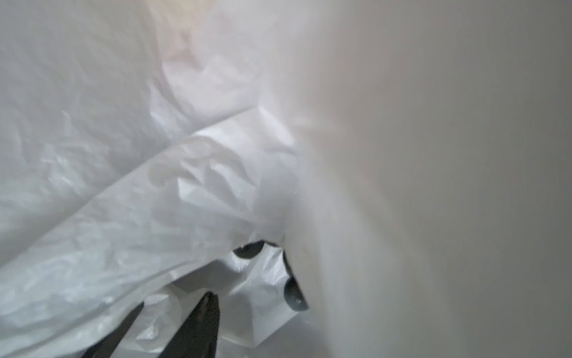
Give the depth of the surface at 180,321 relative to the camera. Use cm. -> The surface at 180,321 appears at a camera distance of 13.7 cm.
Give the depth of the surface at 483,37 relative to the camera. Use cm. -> The surface at 483,37 appears at a camera distance of 14.4 cm.
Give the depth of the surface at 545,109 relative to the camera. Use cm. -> The surface at 545,109 appears at a camera distance of 14.0 cm.
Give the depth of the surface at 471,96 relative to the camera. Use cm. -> The surface at 471,96 appears at a camera distance of 14.6 cm.
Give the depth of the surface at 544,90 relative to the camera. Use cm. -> The surface at 544,90 appears at a camera distance of 14.0 cm.
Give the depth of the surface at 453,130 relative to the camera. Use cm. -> The surface at 453,130 appears at a camera distance of 14.8 cm.
